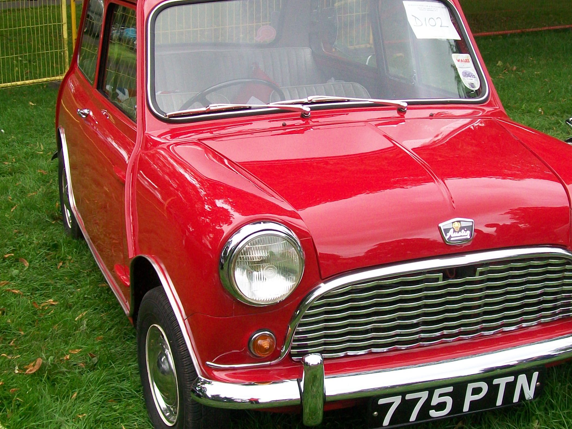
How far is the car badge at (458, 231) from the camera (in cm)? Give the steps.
Edges: (439, 227), (473, 227)
Real size ≈ 8.7 cm
Apparent size = 473 - 439 = 34 px
Focal length ≈ 980 px
Distance from the camera = focal length × real size / apparent size = 980 × 8.7 / 34 = 250.8 cm
